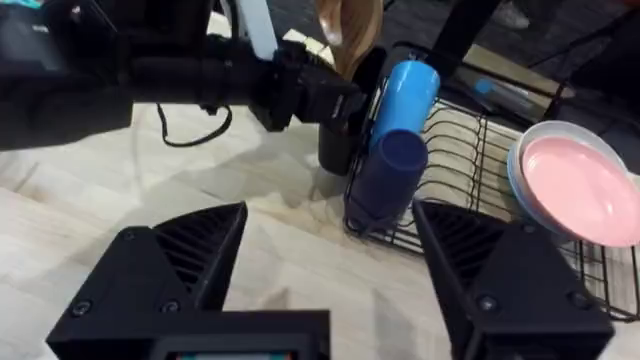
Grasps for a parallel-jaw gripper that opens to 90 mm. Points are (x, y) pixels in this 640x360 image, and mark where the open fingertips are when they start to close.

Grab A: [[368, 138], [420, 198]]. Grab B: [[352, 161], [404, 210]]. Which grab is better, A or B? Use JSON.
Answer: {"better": "A", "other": "slips"}

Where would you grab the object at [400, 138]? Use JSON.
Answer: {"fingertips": [[367, 146], [419, 191]]}

